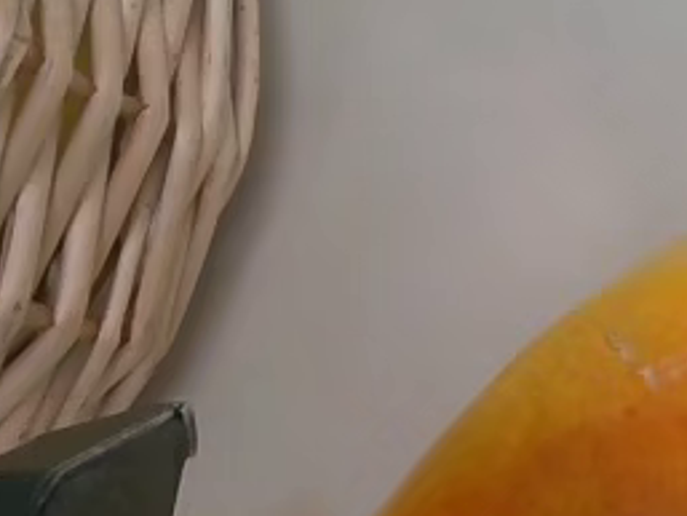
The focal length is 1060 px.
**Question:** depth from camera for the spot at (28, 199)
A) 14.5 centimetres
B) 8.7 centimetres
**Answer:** A

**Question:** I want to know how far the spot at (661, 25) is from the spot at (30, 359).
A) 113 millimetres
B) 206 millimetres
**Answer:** A

